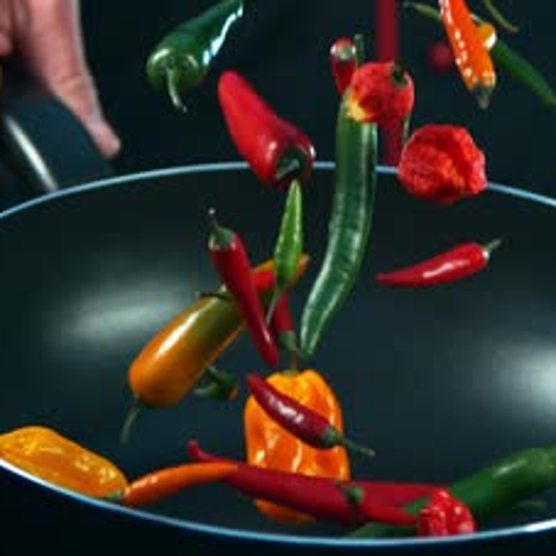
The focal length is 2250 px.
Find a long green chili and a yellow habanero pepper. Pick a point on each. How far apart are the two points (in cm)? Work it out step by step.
Long green chili: at (503, 483), depth ≈ 76.1 cm
Yellow habanero pepper: at (287, 444), depth ≈ 81.4 cm
Gap across the image ≈ 7.7 cm
Depth gap = 81.4 - 76.1 = 5.3 cm
Total distance = √(gap across the image² + depth gap²) = √(7.7² + 5.3²) = 9.3 cm
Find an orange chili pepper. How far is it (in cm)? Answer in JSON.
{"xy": [464, 30], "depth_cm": 77.0}
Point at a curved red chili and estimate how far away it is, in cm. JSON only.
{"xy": [295, 491], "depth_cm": 73.6}
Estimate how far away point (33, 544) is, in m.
0.633
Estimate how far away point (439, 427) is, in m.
0.836
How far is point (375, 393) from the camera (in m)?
0.855
